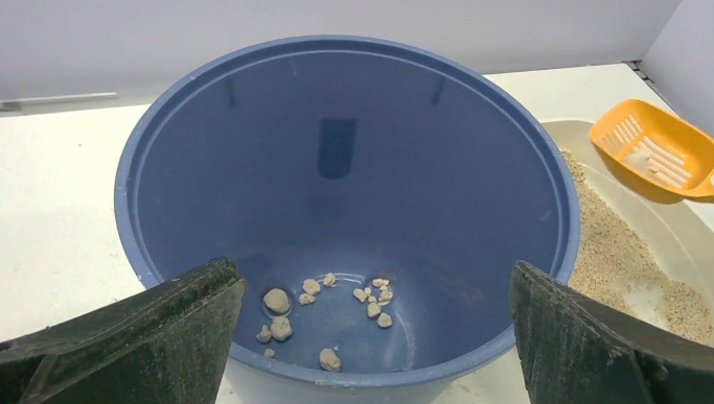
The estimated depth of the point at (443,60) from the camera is 31.7 cm.
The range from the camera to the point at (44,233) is 51.7 cm.
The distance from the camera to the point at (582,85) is 80.3 cm.
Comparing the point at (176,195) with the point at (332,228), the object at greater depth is the point at (332,228).
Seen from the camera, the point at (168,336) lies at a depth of 10.4 cm.
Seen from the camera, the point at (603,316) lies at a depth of 9.1 cm.
